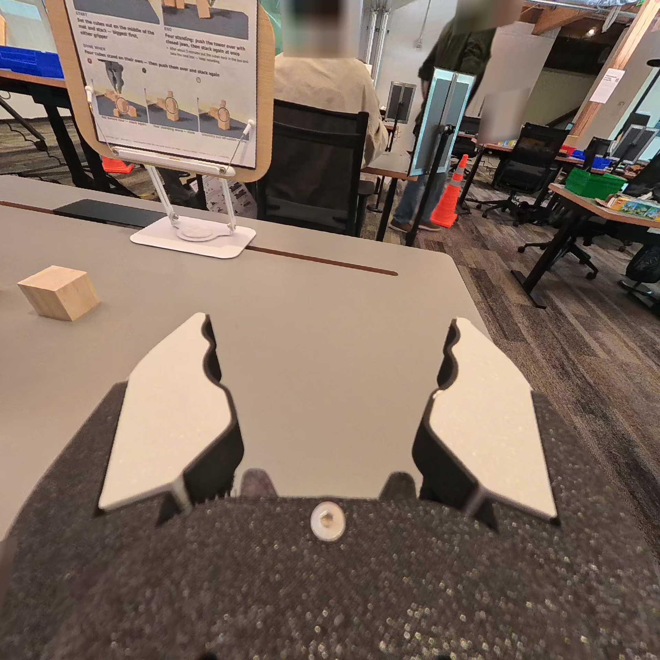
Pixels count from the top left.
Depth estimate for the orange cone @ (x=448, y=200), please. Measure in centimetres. Roughly 309.5cm from the viewpoint.
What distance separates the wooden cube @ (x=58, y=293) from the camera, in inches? It's about 14.0in away.
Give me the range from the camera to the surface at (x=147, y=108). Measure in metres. I'd estimate 0.461m.
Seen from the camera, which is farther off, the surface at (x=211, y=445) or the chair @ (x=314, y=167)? The chair @ (x=314, y=167) lies farther out.
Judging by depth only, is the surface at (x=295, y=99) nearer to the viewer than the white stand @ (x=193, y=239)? No.
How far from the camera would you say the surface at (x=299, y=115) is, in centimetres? The surface at (x=299, y=115) sits about 106.2cm away.
